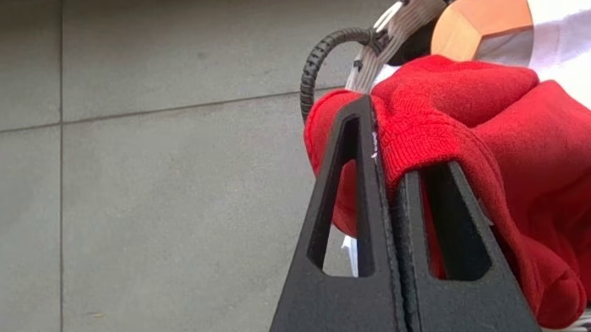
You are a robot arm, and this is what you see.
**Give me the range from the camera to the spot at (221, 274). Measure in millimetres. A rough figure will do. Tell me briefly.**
Close to 867 millimetres.

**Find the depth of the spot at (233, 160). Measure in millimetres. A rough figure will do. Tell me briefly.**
Close to 880 millimetres.

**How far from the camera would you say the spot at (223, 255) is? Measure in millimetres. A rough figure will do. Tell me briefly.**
Approximately 869 millimetres.

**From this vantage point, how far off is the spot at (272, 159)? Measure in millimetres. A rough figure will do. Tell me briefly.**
865 millimetres or so.

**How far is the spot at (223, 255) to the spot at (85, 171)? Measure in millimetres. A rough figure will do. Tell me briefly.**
Around 280 millimetres.

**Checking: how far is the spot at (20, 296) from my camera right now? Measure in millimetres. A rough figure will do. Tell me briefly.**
948 millimetres, roughly.

